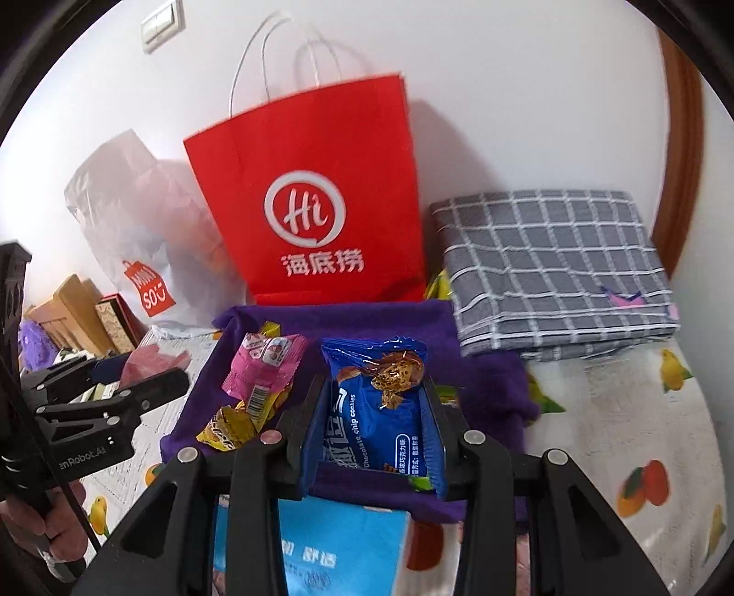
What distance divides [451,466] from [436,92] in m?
0.372

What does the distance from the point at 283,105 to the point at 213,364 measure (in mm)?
288

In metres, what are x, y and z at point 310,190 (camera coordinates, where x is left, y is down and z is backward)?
(0.059, -0.114, -0.243)

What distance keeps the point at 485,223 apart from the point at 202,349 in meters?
0.433

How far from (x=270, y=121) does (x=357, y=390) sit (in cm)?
23.4

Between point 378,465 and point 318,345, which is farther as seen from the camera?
point 318,345

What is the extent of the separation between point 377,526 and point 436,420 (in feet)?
0.361

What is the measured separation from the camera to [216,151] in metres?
0.214

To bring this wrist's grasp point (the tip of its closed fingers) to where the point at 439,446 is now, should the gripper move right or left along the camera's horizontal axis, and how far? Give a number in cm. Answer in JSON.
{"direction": "right", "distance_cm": 1.9}

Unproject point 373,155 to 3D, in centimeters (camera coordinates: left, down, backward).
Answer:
(0.0, -13.5, -21.8)

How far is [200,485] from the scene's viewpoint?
0.057 m

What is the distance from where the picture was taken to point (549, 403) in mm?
226

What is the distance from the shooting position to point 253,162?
22.4cm

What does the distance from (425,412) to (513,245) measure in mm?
285

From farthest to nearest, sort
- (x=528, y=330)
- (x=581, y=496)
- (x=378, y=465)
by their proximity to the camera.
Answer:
(x=528, y=330)
(x=378, y=465)
(x=581, y=496)

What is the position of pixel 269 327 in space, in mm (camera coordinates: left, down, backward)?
(109, 16, -283)

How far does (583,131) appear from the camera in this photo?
25.1cm

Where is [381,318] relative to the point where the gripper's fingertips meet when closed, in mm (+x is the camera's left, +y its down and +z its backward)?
(-9, -29, -192)

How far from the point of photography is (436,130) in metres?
0.299

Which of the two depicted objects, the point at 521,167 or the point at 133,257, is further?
the point at 521,167

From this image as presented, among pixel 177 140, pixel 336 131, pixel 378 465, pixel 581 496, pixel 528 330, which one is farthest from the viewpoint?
pixel 177 140

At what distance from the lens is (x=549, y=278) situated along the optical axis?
269mm

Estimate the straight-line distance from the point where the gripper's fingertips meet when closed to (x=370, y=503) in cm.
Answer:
11.0

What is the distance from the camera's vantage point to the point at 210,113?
28.1cm

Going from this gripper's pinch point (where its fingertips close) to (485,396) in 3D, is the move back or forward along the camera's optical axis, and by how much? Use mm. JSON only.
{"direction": "forward", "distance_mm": 100}

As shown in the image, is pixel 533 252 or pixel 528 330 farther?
pixel 533 252

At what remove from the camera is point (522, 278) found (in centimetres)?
27.3
